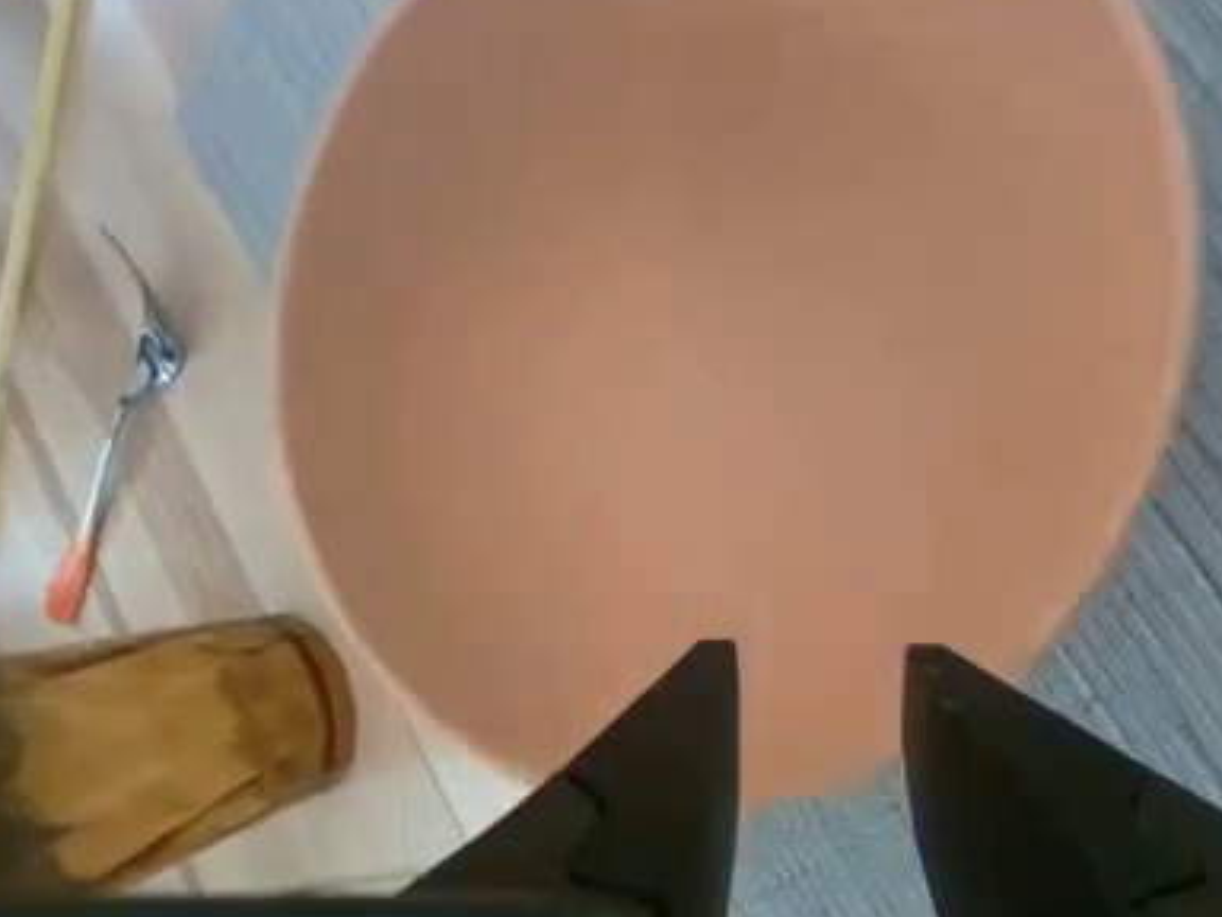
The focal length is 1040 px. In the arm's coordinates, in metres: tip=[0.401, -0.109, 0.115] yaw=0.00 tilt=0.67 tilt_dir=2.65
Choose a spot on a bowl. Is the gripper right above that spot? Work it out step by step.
Bowl: at (739, 345)
Going straight down, the gripper lands at: (1110, 573)
Error right in the picture ≈ -0.073 m
Error up in the picture ≈ 0.046 m
Picture right, in the arm's axes = (cos(yaw), sin(yaw)) = (cos(0.00), sin(0.00)) = (1.000, 0.000)
Picture up, in the arm's axes = (-sin(yaw), cos(yaw)) = (0.000, 1.000)
Move = error right * picture right + error up * picture up = -0.073 * (1.000, 0.000) + 0.046 * (0.000, 1.000) = (-0.073, 0.046) m
Target = tip + move = (0.401, -0.109) + (-0.073, 0.046) = (0.328, -0.063) m
Distance to move = sqrt((-0.073)^2 + 0.046^2) = 0.086 m
Lined up (within 0.02 m)? 0.086 >= 0.02, so no
